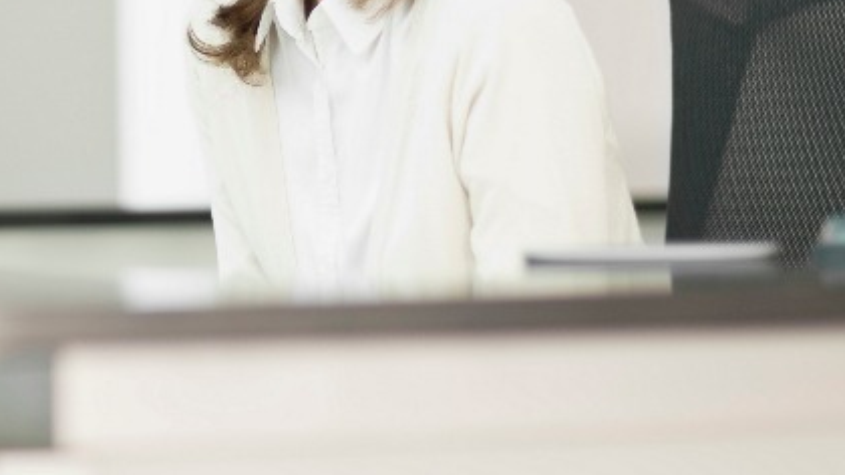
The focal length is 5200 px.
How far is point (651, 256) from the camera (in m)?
3.263
